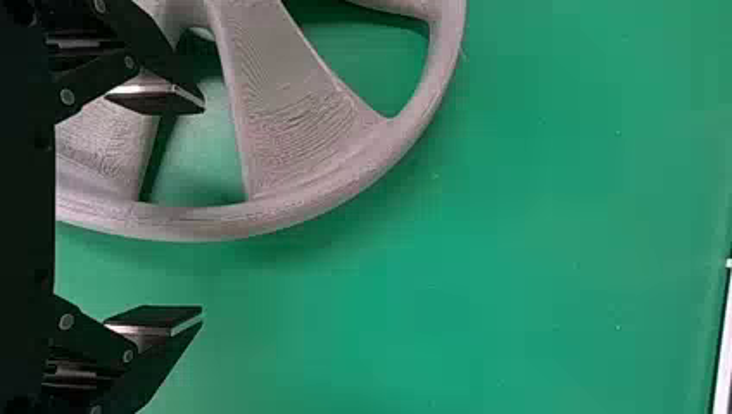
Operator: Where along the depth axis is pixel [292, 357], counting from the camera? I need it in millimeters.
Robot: Depth: 222 millimetres.
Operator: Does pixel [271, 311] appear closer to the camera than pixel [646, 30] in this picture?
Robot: Yep
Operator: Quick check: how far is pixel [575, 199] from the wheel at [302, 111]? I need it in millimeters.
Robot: About 216 millimetres apart.
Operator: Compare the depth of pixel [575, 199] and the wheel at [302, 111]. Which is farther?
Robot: Probably pixel [575, 199].
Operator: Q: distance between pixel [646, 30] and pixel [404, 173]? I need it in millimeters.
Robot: About 265 millimetres, straight-line.
